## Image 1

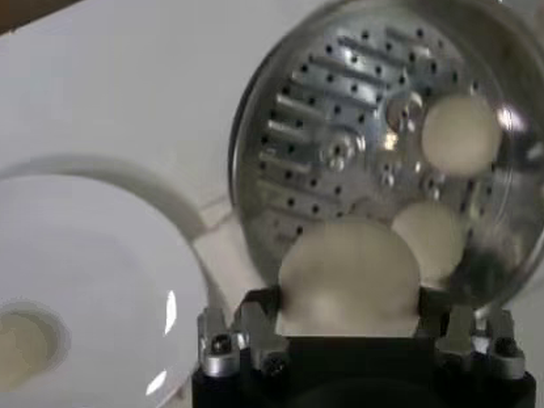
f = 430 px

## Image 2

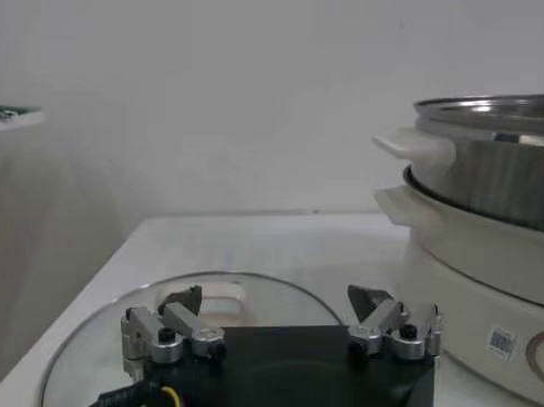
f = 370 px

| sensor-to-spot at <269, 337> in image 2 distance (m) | 0.171 |
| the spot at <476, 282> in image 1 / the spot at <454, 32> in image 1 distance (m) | 0.233 |
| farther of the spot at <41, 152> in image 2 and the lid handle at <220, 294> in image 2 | spot at <41, 152> in image 2 |
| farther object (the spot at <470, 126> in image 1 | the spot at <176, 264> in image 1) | spot at <176, 264> in image 1 |
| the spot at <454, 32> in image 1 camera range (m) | 0.370 |
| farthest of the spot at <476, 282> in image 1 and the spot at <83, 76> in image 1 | spot at <83, 76> in image 1 |
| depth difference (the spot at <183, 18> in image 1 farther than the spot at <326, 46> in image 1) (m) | 0.119 |
